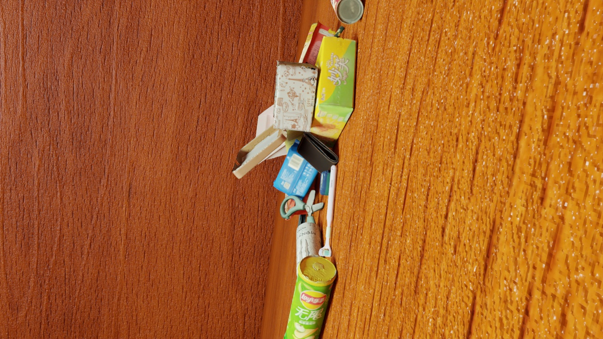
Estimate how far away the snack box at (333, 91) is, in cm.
91.5
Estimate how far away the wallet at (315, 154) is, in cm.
95.8
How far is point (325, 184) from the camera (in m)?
0.930
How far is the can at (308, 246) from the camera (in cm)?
96.1
